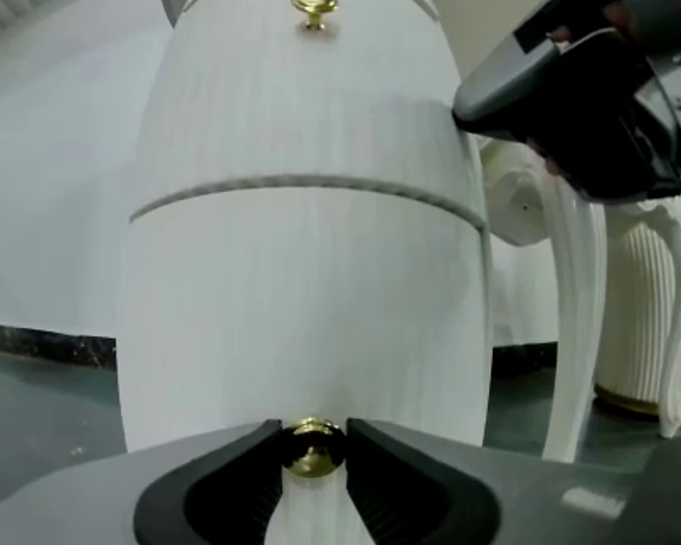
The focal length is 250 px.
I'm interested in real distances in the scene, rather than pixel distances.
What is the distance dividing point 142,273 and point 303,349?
0.336ft

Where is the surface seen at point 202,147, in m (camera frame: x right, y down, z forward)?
(-0.077, -0.073, 0.127)

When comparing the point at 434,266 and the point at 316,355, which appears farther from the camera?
the point at 434,266

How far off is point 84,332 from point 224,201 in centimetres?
78.3

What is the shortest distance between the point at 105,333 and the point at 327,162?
766 mm

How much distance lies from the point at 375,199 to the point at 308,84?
3.25 inches

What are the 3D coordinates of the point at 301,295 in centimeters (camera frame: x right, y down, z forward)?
(-1.8, 1.0, 11.7)

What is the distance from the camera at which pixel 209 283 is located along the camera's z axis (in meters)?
0.115

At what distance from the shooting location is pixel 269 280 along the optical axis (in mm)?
116

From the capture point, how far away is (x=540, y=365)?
2.115 feet

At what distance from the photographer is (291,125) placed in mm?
131

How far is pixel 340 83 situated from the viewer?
0.453 ft

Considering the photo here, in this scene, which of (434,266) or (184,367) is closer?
(184,367)

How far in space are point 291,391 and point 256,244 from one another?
0.072m

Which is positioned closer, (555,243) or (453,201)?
(453,201)

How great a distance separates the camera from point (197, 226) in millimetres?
118

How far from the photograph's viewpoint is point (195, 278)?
115 millimetres

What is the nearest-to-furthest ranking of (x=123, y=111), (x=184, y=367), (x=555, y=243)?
(x=184, y=367) < (x=555, y=243) < (x=123, y=111)

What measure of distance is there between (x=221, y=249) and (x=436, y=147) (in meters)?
0.137

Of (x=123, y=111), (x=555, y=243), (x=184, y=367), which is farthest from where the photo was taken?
(x=123, y=111)

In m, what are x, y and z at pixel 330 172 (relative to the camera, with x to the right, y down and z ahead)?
(-0.005, -0.053, 0.130)

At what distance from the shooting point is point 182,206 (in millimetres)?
120

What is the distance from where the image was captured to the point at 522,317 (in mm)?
653
